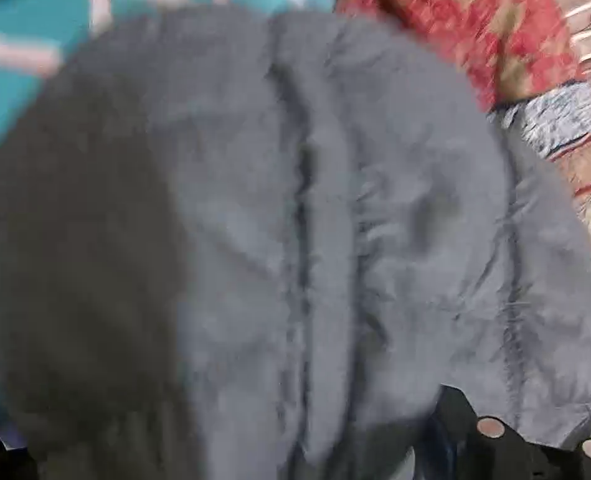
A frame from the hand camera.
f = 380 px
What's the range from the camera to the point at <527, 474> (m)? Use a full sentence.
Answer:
The z-distance from the camera to the point at <527, 474> is 0.053 m.
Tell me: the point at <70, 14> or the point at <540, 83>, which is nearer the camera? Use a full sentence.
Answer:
Of the point at <70, 14> and the point at <540, 83>, the camera is closer to the point at <70, 14>.
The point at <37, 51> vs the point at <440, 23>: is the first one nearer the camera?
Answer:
yes
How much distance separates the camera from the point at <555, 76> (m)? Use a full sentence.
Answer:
Relative to the camera, the point at <555, 76> sits at a depth of 0.406 m.
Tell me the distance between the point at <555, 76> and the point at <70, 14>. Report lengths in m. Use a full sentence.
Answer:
A string stretched from the point at <555, 76> to the point at <70, 14> would measure 0.556 m.
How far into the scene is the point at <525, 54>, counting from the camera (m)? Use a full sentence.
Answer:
The distance between the camera and the point at <525, 54> comes out to 0.370 m.
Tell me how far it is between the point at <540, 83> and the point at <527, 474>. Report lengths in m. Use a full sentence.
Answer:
The point at <527, 474> lies at a distance from the point at <540, 83> of about 0.497 m.
